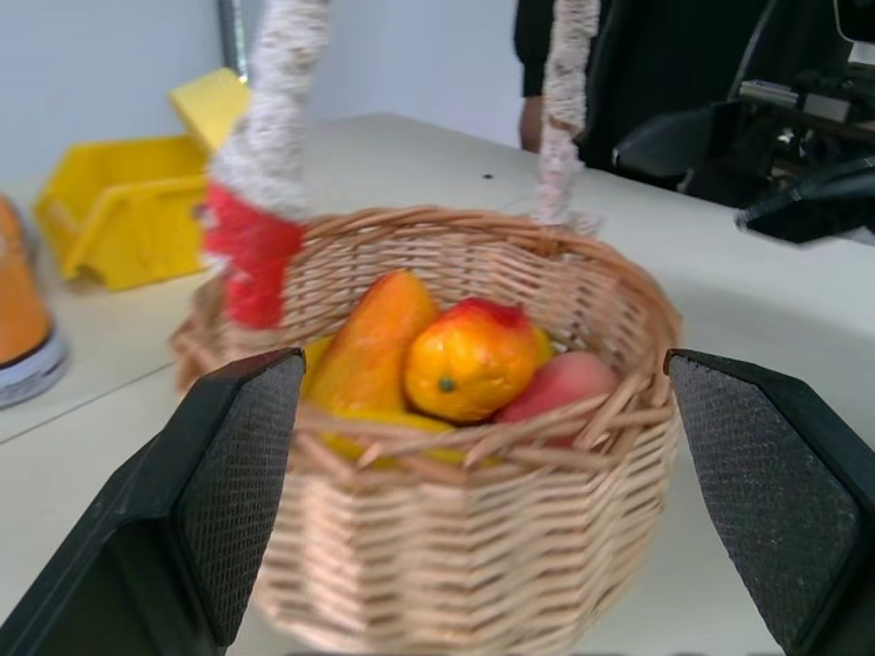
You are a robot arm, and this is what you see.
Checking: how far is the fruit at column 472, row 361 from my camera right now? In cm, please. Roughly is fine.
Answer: I'd say 22 centimeters.
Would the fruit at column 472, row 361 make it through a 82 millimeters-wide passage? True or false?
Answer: True.
